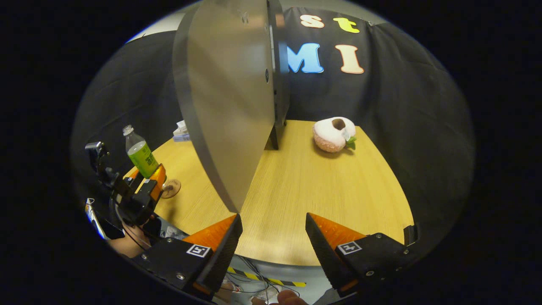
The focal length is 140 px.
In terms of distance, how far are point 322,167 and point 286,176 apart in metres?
0.12

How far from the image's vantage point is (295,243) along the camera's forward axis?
0.21 meters

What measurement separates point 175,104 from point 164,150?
626mm

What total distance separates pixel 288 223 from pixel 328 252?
0.668 ft

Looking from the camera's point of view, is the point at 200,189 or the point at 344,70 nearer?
the point at 200,189

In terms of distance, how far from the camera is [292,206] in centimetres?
29.2

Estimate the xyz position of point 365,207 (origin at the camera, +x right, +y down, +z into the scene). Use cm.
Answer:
(23.2, 14.5, 25.6)

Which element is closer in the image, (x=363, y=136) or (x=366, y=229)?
(x=366, y=229)

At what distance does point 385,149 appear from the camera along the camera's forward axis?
60.3cm

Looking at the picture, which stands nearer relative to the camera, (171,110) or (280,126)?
(280,126)

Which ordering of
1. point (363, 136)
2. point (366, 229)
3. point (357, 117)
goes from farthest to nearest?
point (357, 117), point (363, 136), point (366, 229)

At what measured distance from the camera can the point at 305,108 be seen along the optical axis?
788mm

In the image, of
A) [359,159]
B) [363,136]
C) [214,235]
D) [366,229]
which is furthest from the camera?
[363,136]

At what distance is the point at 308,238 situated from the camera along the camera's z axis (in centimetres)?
21.7

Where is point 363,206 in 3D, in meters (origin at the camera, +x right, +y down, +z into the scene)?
(0.227, 0.142, 0.261)

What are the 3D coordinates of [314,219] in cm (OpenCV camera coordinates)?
(4.5, 7.6, 12.4)

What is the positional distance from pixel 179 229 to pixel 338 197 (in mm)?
405

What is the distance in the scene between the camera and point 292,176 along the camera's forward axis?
37.9cm

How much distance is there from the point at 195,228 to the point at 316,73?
0.99m

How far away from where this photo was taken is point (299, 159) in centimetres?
44.5

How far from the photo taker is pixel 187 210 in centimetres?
27.5

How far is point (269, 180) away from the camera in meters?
0.37

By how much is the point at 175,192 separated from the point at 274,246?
324mm
